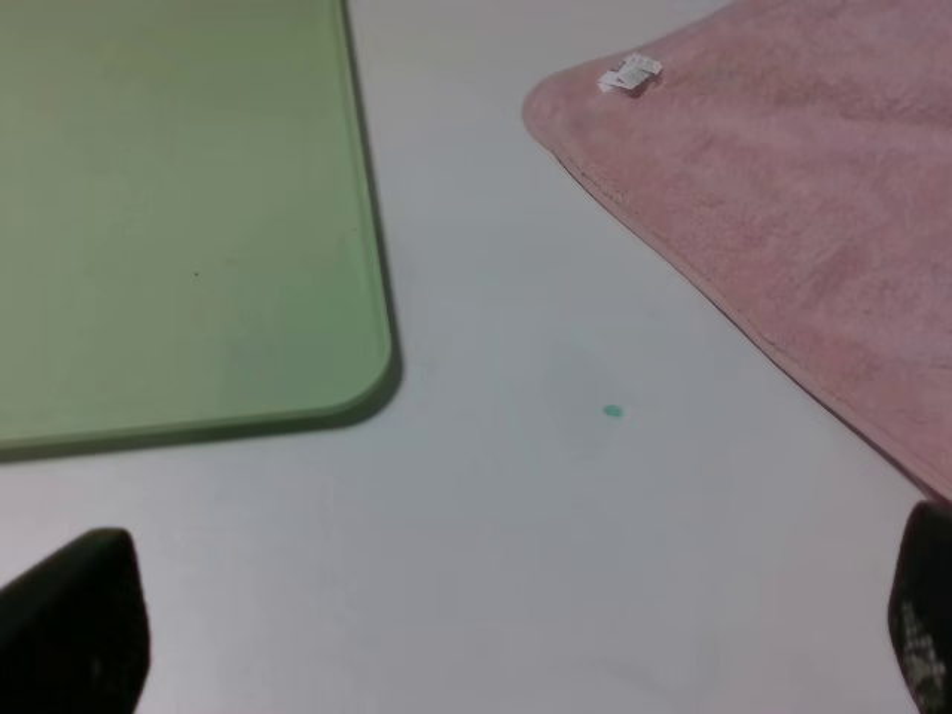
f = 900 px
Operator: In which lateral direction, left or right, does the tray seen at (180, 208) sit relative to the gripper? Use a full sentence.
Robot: With the gripper as reference, the tray seen at (180, 208) sits to the left.
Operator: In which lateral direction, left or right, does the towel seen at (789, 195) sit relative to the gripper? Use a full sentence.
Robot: With the gripper as reference, the towel seen at (789, 195) sits to the right.
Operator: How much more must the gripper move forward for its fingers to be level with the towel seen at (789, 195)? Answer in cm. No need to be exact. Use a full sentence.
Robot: Measured along the approach axis, the fingertips are short of the towel seen at (789, 195) by 35 centimeters.
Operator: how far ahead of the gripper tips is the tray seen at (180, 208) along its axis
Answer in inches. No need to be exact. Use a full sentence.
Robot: Measured along the approach axis, the fingertips are short of the tray seen at (180, 208) by 13 inches.
